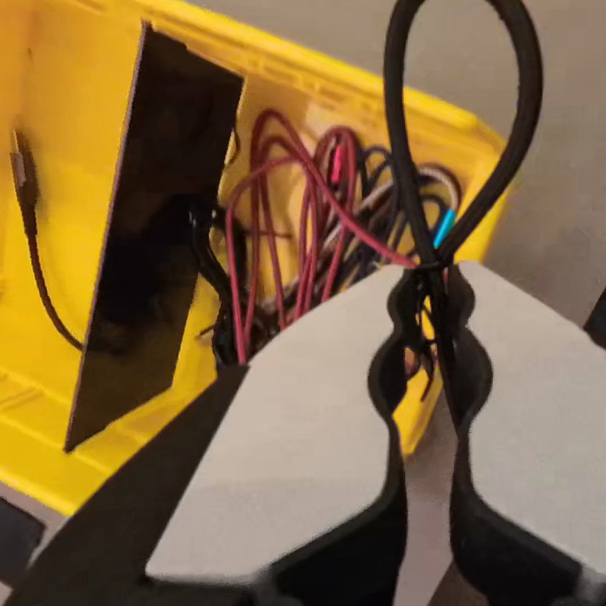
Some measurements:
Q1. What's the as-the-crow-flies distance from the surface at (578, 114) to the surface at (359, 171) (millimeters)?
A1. About 109 millimeters.

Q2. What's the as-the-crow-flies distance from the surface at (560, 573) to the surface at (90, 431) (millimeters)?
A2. About 281 millimeters.

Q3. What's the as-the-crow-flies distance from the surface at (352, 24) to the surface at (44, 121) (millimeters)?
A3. About 189 millimeters.

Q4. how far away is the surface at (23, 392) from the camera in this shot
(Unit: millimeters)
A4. About 334 millimeters.

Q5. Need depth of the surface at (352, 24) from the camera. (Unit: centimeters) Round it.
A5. About 27 centimeters.

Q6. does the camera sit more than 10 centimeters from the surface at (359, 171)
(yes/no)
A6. Yes.

